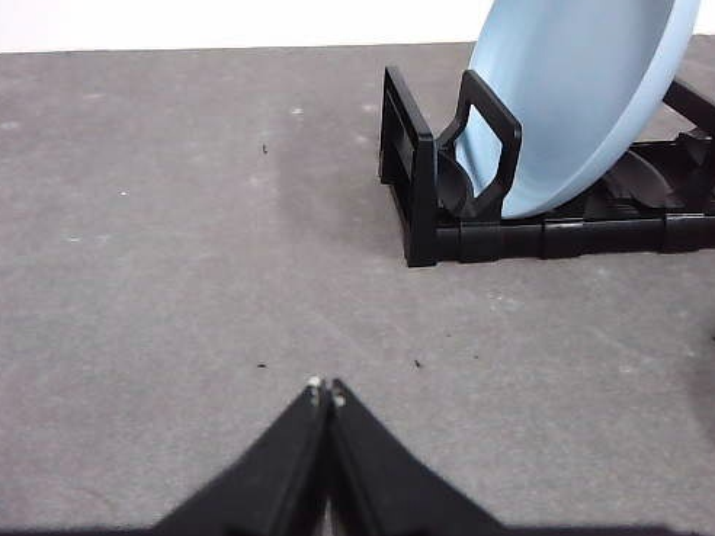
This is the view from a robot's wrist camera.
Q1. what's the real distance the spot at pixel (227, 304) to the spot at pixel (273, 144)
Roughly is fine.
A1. Looks like 20 cm.

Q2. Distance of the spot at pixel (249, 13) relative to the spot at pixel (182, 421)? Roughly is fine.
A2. The distance is about 55 cm.

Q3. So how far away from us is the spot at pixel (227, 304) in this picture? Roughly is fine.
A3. About 34 cm.

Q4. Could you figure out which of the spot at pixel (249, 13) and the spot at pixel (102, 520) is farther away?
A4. The spot at pixel (249, 13) is deeper.

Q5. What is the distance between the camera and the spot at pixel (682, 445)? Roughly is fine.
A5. Its depth is about 27 cm.

